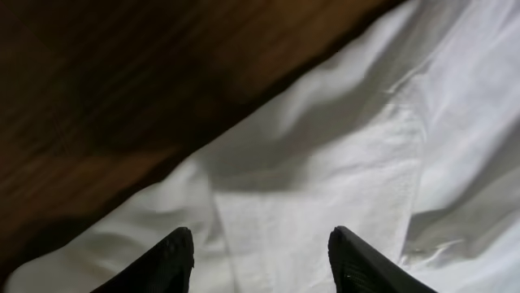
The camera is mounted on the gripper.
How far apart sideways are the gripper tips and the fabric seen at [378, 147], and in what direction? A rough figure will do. 6 cm right
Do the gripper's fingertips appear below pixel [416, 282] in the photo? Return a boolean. false
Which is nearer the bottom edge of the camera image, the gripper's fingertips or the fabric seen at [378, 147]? the gripper's fingertips
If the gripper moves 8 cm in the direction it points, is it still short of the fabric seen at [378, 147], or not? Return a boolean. false
